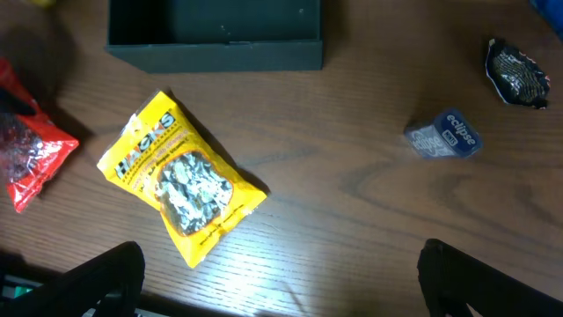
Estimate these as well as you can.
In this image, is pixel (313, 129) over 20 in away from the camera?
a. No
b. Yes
a
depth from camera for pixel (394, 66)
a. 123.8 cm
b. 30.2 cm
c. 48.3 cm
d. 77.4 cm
b
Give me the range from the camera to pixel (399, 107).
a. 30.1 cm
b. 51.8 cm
a
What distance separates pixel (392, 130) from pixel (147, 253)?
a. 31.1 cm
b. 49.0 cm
a
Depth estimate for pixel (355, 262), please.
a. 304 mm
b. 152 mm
a
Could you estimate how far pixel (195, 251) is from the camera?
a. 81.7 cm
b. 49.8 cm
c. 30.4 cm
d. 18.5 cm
c
